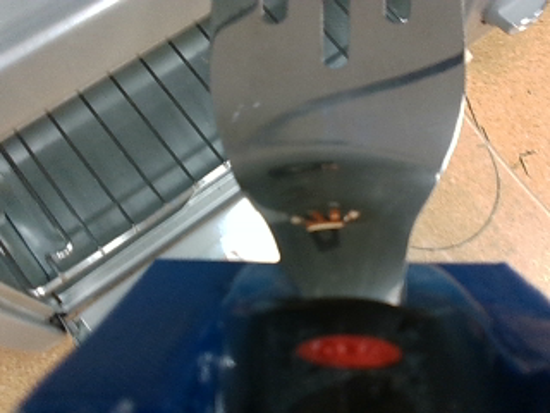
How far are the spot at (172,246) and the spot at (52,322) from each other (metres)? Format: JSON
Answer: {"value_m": 0.074}
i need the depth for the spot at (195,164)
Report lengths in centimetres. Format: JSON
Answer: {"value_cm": 26.1}
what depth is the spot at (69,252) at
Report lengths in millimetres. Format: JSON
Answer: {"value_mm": 247}
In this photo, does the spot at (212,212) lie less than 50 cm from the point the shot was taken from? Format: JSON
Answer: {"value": true}
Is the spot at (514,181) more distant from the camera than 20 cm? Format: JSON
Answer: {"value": true}
